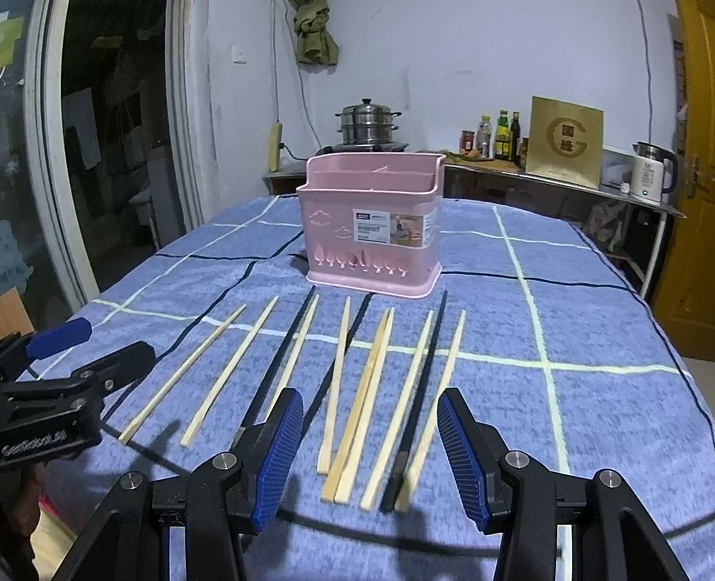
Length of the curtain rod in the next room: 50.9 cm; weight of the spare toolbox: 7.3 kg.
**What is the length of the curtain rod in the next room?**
The curtain rod in the next room is 50.9 cm long.

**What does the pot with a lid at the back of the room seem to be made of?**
It seems to be made of shiny metal, probably stainless steel.

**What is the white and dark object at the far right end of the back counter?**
It is a kettle.

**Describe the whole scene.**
A robot gripper with blue pads faces a table covered with a blue patterned cloth, where light and dark sticks are laid out in front of a pink plastic container. Behind the table, a counter along a pale wall holds a pot, some bottles, a gold-coloured box and a kettle. There is a glass door or window on the left and a yellow-brown door on the right.

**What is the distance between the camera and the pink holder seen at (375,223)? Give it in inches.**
The photo places the pink holder seen at (375,223) at a depth of 12.6 inches.

